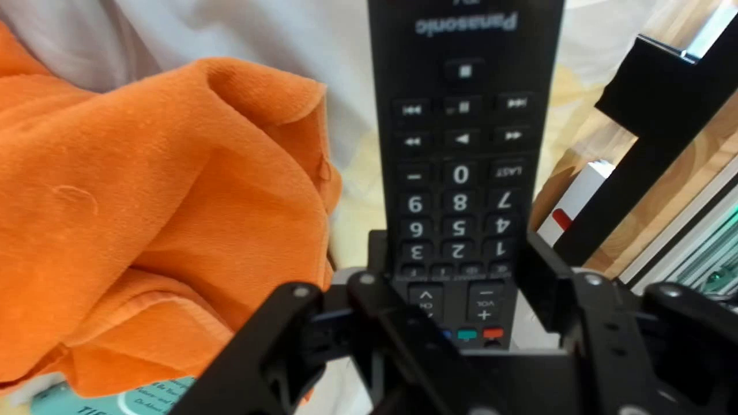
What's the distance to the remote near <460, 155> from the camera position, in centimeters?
Approximately 13.9 cm

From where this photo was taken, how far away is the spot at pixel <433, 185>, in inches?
Approximately 5.7 in

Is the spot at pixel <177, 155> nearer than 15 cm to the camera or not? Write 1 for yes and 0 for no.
0

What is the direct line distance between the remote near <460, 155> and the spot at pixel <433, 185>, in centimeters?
Approximately 1.4 cm

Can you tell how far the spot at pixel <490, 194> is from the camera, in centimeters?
Approximately 14.4 cm

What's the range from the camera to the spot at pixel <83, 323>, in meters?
Approximately 0.299 m

